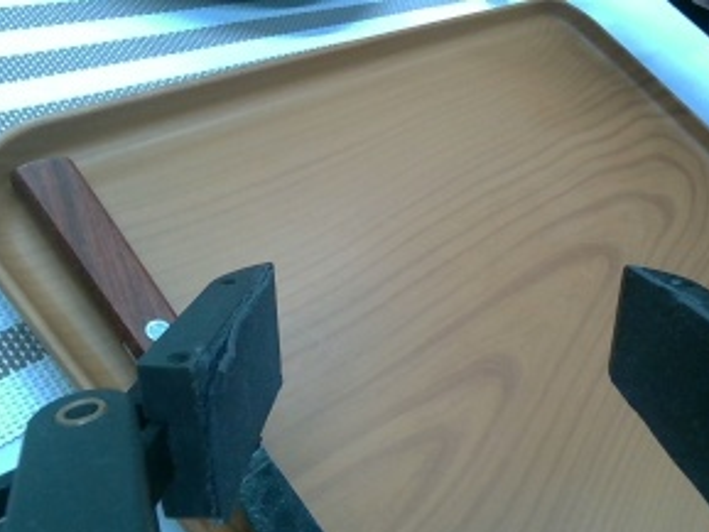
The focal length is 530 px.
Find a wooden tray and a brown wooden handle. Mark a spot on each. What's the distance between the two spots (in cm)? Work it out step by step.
Wooden tray: at (459, 163), depth ≈ 23.6 cm
Brown wooden handle: at (50, 182), depth ≈ 14.3 cm
Offset across the image ≈ 12.5 cm
Depth offset = 23.6 − 14.3 = 9.3 cm
Distance = √(offset across the image² + depth offset²) = √(12.5² + 9.3²) = 15.6 cm
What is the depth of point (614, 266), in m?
0.24
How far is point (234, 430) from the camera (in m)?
0.08
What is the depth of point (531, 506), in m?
0.16
